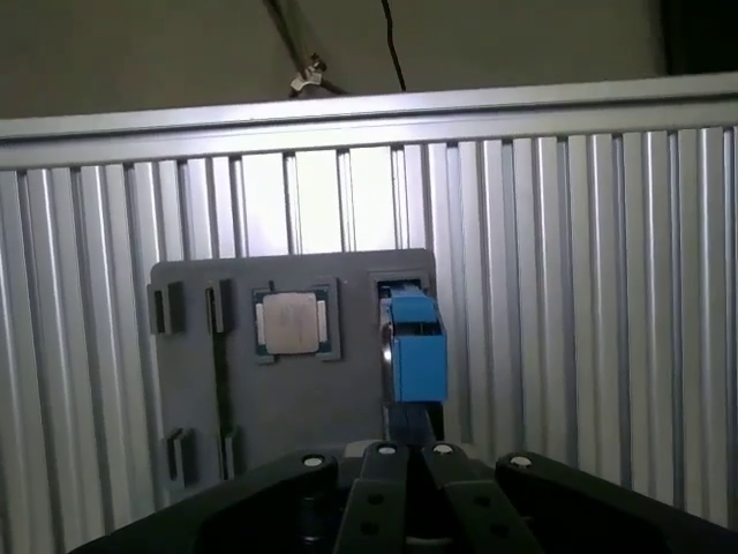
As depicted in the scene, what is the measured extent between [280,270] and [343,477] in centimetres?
22.5

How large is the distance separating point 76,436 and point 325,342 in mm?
209

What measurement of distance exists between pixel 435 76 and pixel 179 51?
0.596m

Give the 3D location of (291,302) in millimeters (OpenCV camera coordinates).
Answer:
(-54, 14, 311)

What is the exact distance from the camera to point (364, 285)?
32.2 centimetres

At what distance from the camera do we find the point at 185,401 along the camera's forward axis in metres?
0.332

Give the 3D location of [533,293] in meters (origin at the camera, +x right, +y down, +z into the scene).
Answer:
(0.119, 0.008, 0.331)

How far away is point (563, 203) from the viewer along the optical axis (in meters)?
0.332

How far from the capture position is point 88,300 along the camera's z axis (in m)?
0.338

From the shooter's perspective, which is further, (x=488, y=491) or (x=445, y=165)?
(x=445, y=165)

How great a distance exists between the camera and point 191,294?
0.323 metres

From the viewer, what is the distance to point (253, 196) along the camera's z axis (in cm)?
32.8

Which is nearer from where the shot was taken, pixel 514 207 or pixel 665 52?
pixel 514 207

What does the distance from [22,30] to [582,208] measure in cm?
133.4

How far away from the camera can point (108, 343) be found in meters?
0.338

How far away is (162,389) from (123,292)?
7.7 centimetres

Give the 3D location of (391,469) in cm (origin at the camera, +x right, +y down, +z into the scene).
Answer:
(0.5, 4.3, 10.4)

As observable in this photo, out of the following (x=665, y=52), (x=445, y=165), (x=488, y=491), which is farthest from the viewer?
(x=665, y=52)

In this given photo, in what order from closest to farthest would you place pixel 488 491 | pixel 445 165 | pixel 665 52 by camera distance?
1. pixel 488 491
2. pixel 445 165
3. pixel 665 52

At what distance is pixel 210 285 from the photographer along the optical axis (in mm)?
303

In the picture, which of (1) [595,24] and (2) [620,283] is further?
(1) [595,24]

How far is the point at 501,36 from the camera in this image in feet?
3.306

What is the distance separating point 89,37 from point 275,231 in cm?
108.1
